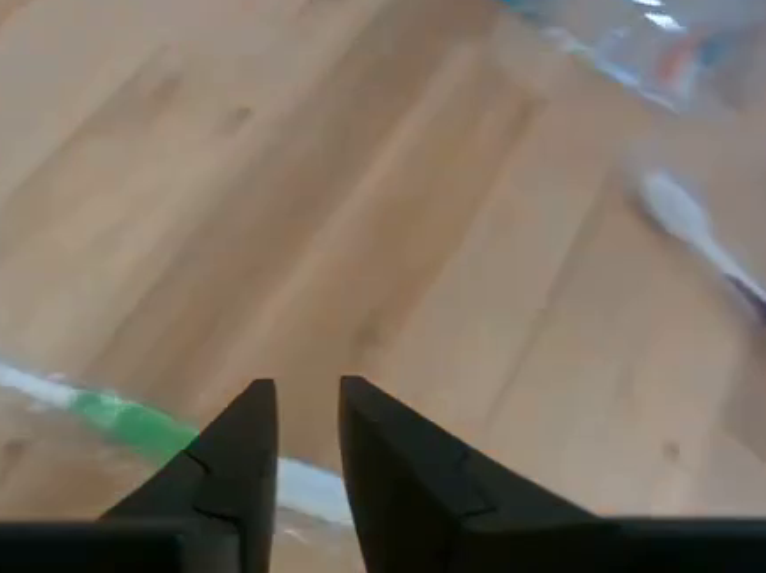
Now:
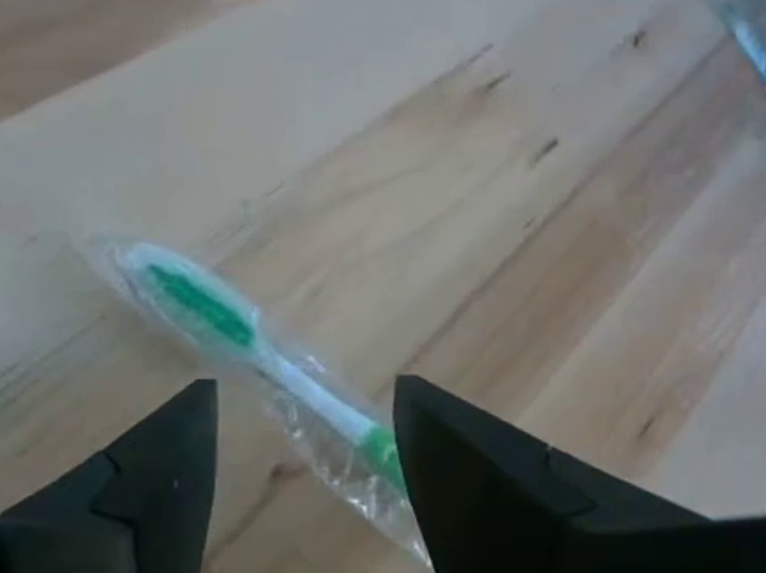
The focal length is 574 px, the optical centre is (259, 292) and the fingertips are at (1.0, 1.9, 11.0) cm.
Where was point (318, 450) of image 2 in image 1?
[32, 421]
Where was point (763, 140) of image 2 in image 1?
[482, 43]
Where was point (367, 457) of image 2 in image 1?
[83, 418]
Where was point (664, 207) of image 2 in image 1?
[369, 135]
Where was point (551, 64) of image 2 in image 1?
[234, 41]
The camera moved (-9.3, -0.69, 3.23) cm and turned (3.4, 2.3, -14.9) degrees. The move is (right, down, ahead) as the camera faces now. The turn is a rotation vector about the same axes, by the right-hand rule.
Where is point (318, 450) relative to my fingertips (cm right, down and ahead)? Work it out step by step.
Match in image 1: (32, 421)
Lens distortion: small
Without the rotation = (32, 421) rotated by (-3.4, -2.3, 14.9) degrees = (-29, 391)
Shift in x = -29 - 318 = -347 px
Pixels from centre = -29 - 259 = -288 px
Depth = (focal length · move right - pixels from centre · move ahead) / shift = (574 · (-9.3) - (-288) · 3.23) / (-347) = (-5338.2 - (-930.24)) / (-347) = -4407.96 / (-347) = 12.7 cm
Right of the camera = (x - centre x) · depth / focal length = (318 - 259) · 12.7 / 574 = 1.3 cm
Down from the camera = (y - centre y) · depth / focal length = (450 - 292) · 12.7 / 574 = 3.5 cm
Offset = (right, down, depth) - fingertips = (1.3, 3.5, 12.7) - (1.0, 1.9, 11.0) = (0.3, 1.6, 1.7) cm
If I closed now, would that point be between the fingertips? no
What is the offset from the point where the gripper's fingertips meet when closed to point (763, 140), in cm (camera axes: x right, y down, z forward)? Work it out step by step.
Match in image 1: (482, 43)
Lens distortion: small
Without the rotation = (482, 43) rotated by (-3.4, -2.3, 14.9) degrees = (502, 146)
Shift in x = 502 - 763 = -261 px
Pixels from centre = 502 - 259 = 243 px
Depth = (focal length · move right - pixels from centre · move ahead) / shift = (574 · (-9.3) - 243 · 3.23) / (-261) = (-5338.2 - 784.89) / (-261) = -6123.09 / (-261) = 23.5 cm
Right of the camera ≈ 21.0 cm
Down from the camera ≈ -6.3 cm
Offset = (right, down, depth) - fingertips = (21.0, -6.3, 23.5) - (1.0, 1.9, 11.0) = (20.0, -8.2, 12.5) cm
If I closed now, would that point be between the fingertips? no
